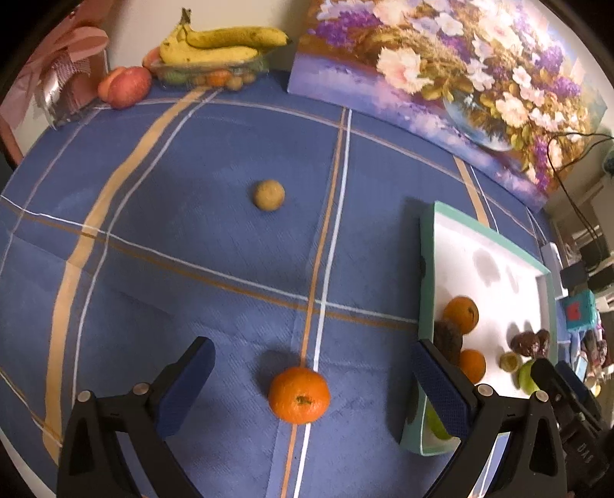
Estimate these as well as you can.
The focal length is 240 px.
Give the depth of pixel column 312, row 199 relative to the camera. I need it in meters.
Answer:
0.209 m
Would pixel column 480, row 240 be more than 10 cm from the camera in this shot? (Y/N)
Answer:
Y
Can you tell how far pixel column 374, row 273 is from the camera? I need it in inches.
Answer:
7.7 in
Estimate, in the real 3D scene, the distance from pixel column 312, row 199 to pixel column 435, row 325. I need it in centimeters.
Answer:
15.2 cm
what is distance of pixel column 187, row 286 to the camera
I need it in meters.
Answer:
0.159 m
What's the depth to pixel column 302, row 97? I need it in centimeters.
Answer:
27.9 cm
